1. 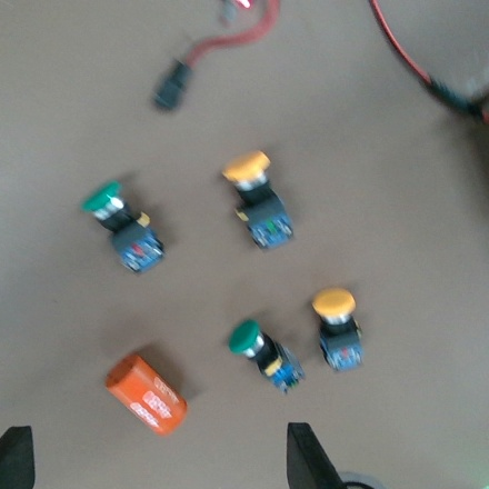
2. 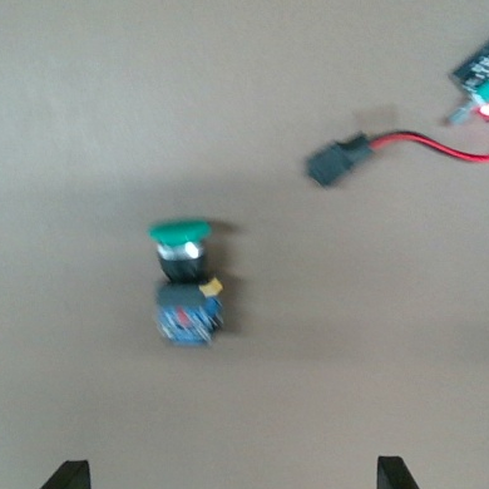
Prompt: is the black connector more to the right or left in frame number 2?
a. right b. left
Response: a.

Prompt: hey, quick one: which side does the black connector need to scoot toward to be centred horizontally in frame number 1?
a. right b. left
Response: a.

